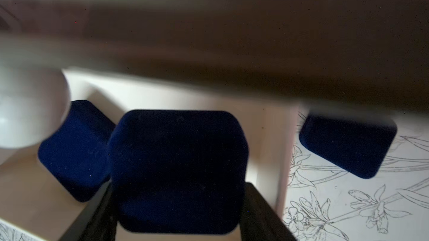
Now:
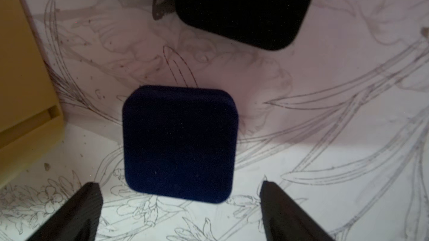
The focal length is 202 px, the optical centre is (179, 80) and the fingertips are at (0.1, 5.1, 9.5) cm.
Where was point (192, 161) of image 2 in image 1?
[359, 144]
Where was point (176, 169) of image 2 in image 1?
[346, 145]
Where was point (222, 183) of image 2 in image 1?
[373, 166]
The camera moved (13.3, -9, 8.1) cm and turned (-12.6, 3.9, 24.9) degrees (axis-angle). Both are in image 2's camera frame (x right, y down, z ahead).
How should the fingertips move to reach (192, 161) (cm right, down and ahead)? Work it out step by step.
Same point in image 1: (359, 144)
Lens distortion: small
With the camera's turn undone = (359, 144) rotated by (12.6, -3.9, -24.9) degrees = (336, 24)
Parallax in x = 336 - 192 = 144 px
Pixels from centre = 336 - 179 = 157 px
Depth = (focal length · move right - pixels from centre · move ahead) / parallax = (202 · 13.3 - 157 · 8.1) / 144 = (2686.6 - 1271.7) / 144 = 1414.9 / 144 = 9.8 cm
Right of the camera ≈ 0.6 cm
Down from the camera ≈ 3.7 cm
Offset = (right, down, depth) - fingertips = (0.6, 3.7, 9.8) - (0.1, 5.1, 9.5) = (0.5, -1.4, 0.3) cm
Between the fingers? maybe
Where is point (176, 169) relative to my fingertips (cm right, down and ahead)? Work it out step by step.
Same point in image 1: (346, 145)
Lens distortion: small
With the camera's turn undone = (346, 145) rotated by (12.6, -3.9, -24.9) degrees = (325, 30)
Parallax in x = 325 - 176 = 149 px
Pixels from centre = 325 - 179 = 146 px
Depth = (focal length · move right - pixels from centre · move ahead) / parallax = (202 · 13.3 - 146 · 8.1) / 149 = (2686.6 - 1182.6) / 149 = 1504 / 149 = 10.1 cm
Right of the camera ≈ -0.1 cm
Down from the camera ≈ 4.2 cm
Offset = (right, down, depth) - fingertips = (-0.1, 4.2, 10.1) - (0.1, 5.1, 9.5) = (-0.2, -0.9, 0.6) cm
Between the fingers? maybe
